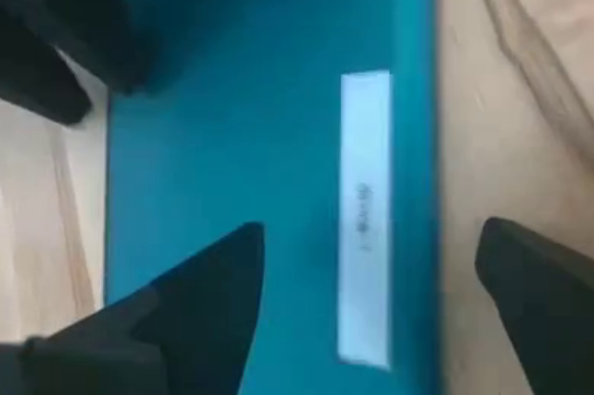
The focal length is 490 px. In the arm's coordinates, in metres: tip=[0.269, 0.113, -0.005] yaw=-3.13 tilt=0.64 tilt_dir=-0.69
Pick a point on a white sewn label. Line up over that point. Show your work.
White sewn label: pixel (362, 214)
Going straight down, the gripper lands at: (387, 237)
Offset right in the picture ≈ -0.007 m
Offset up in the picture ≈ 0.005 m
Picture right, in the arm's axes = (cos(yaw), sin(yaw)) = (cos(-3.13), sin(-3.13)) = (-1.000, -0.012)
Picture up, in the arm's axes = (-sin(yaw), cos(yaw)) = (0.012, -1.000)
Move = offset right × picture right + offset up × picture up = -0.007 × (-1.000, -0.012) + 0.005 × (0.012, -1.000) = (0.007, -0.005) m
New position = tip + move = (0.269, 0.113) + (0.007, -0.005) = (0.276, 0.108) m
Length of the move = √(0.007² + (-0.005)²) = 0.009 m
Lined up to begin with (within 0.02 m)? 0.009 < 0.02, so yes
